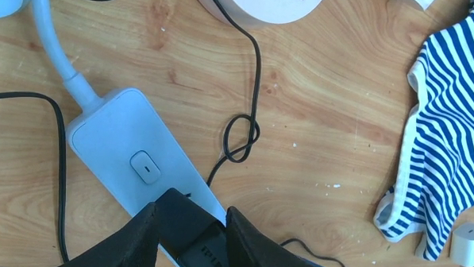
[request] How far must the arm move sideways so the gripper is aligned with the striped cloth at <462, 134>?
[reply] Approximately 27.7 cm to the right.
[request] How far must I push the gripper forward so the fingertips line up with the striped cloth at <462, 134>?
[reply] 17.3 cm from the fingertips.
